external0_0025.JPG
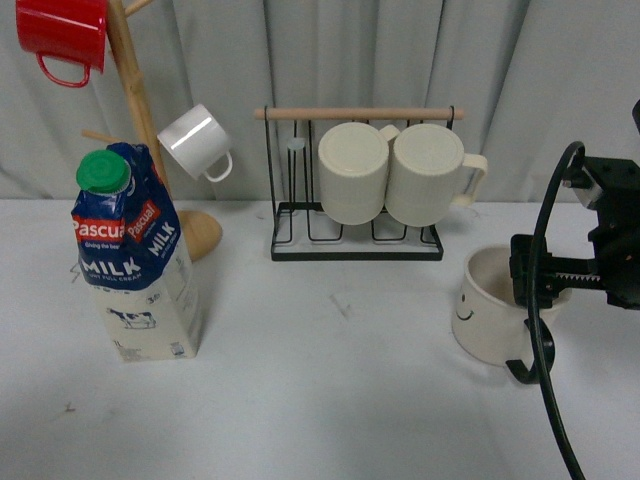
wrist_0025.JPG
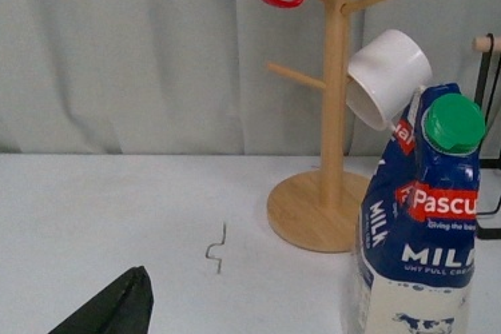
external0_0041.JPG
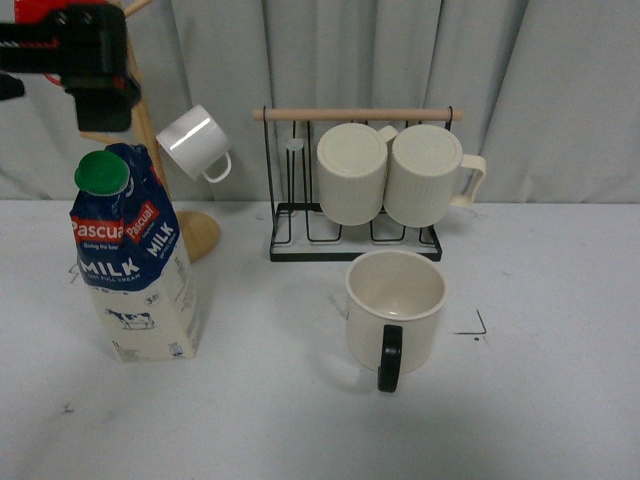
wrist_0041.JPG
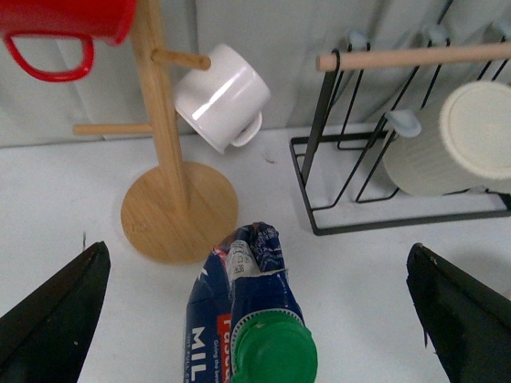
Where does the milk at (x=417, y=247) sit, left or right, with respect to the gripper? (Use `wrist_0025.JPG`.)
Right.
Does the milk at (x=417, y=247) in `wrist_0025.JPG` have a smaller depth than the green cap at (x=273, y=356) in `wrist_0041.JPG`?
No.
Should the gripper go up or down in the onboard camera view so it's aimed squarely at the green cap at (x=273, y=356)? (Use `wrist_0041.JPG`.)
Down.
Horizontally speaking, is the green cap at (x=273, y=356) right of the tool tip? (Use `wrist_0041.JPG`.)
Yes.
